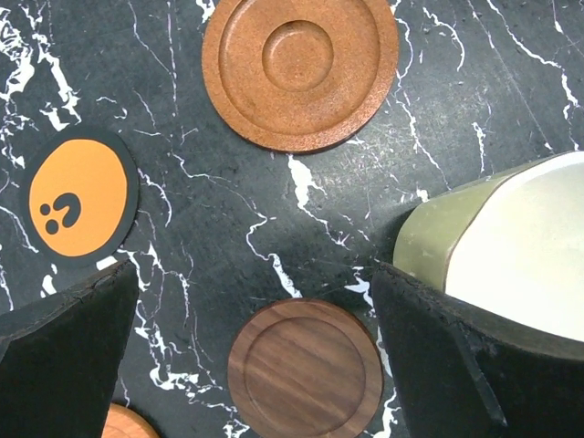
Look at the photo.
### What is the direct line distance between the surface at (107, 318) and the surface at (371, 95) in inches? No need to be exact.
I'd say 7 inches.

### Is the camera closer to the surface at (32, 403) than to the surface at (107, 318)? Write 1 for yes and 0 for no.
1

### At what distance from the camera does the surface at (137, 90) appear in inches? No need to be exact.
It's roughly 9 inches from the lens.

### Depth to the surface at (392, 109), please. (in inches) No need to be exact.
About 9 inches.

### So how far away from us is the surface at (248, 284) in this picture in inches? No need to be exact.
9 inches or so.

### Could you tell me how far apart the surface at (248, 284) and the surface at (137, 90) really are in inches? No need to be exact.
About 5 inches, straight-line.

### How far away does the surface at (371, 95) sit from the point where this was shot in inches? No need to be exact.
Depth: 9 inches.

